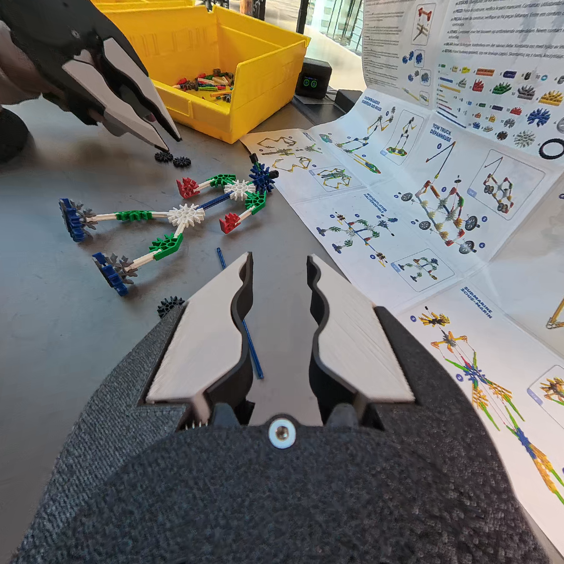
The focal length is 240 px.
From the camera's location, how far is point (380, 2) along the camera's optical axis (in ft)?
1.094

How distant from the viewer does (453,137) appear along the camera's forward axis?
11.79 inches

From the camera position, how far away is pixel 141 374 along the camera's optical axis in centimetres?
6.8

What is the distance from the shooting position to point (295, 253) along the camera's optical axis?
267 mm

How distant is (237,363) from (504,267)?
1.087ft

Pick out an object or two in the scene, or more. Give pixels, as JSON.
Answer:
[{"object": "loose blue rod", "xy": [252, 351]}]

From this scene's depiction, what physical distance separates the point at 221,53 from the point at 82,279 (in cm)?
58.9

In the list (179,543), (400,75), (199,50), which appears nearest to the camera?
(179,543)

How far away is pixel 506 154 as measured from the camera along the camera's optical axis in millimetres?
244

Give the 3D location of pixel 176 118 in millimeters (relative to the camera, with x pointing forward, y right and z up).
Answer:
(370, -164, 256)

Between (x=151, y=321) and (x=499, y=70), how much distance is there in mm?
399

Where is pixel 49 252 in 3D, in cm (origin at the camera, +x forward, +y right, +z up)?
(21.5, -21.1, 2.7)

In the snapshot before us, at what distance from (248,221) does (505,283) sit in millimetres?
300

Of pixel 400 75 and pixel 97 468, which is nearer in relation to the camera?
pixel 97 468

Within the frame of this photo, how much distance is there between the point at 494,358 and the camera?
0.759 feet

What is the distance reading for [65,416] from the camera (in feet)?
0.494

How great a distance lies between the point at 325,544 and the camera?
0.038m

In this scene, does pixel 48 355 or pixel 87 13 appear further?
pixel 87 13
